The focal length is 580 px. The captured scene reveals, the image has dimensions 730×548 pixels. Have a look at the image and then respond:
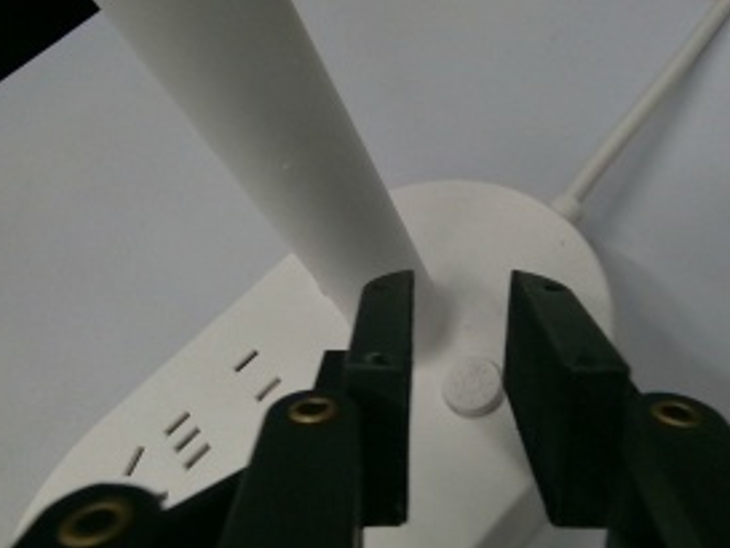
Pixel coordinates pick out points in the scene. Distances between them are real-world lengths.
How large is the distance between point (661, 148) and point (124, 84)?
11.84 inches

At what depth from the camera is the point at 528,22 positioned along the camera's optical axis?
248 millimetres

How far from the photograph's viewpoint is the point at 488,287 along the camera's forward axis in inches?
5.81

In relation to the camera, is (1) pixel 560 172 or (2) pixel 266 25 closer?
(2) pixel 266 25

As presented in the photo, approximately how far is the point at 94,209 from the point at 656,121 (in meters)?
0.25

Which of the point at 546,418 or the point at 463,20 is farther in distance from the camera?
the point at 463,20

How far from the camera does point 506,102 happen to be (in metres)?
0.23

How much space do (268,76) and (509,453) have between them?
3.54 inches

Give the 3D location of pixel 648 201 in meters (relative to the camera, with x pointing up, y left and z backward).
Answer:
(0.023, -0.090, -0.179)

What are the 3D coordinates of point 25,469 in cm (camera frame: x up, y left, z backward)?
(-6.9, 12.0, -21.3)

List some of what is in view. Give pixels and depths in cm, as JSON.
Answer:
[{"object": "lamp stem", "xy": [239, 102], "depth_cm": 8.3}, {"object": "round white button", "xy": [471, 386], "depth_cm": 13.3}]

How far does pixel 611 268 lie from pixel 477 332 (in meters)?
0.06

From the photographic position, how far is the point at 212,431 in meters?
0.15

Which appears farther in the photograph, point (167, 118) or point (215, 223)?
point (167, 118)

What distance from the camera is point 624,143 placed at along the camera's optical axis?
18.7cm

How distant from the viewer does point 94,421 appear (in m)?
0.21

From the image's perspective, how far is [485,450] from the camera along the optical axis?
0.411ft

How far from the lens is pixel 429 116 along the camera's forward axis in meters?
0.24
